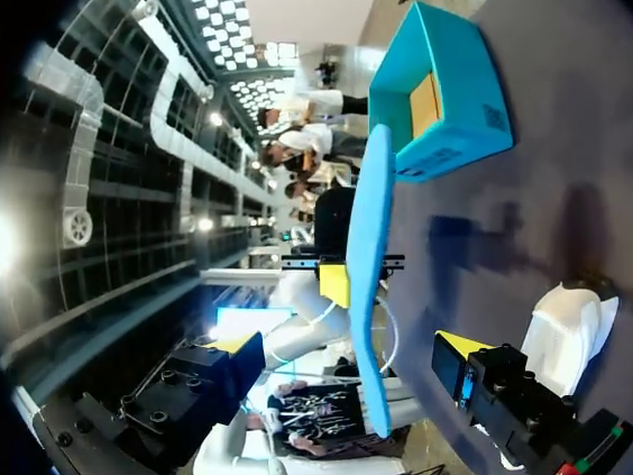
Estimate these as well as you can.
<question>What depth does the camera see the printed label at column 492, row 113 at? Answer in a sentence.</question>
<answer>The camera sees the printed label at column 492, row 113 at a depth of 0.24 meters.</answer>
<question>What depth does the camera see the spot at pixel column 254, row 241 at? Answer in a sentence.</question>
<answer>The camera sees the spot at pixel column 254, row 241 at a depth of 7.22 meters.</answer>
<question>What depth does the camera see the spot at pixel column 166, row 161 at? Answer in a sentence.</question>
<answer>The camera sees the spot at pixel column 166, row 161 at a depth of 4.55 meters.</answer>
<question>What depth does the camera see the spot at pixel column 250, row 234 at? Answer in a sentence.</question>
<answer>The camera sees the spot at pixel column 250, row 234 at a depth of 7.25 meters.</answer>
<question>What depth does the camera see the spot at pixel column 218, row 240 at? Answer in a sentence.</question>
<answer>The camera sees the spot at pixel column 218, row 240 at a depth of 6.99 meters.</answer>
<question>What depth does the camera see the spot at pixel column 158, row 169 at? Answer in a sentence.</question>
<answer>The camera sees the spot at pixel column 158, row 169 at a depth of 4.32 meters.</answer>
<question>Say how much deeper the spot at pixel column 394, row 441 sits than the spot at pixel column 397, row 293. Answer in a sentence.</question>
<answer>Behind the spot at pixel column 397, row 293, at a greater camera distance, sits the spot at pixel column 394, row 441, by 1.25 meters.</answer>
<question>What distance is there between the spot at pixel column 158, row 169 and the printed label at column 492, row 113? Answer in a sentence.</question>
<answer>The Euclidean distance from the spot at pixel column 158, row 169 to the printed label at column 492, row 113 measures 5.77 meters.</answer>
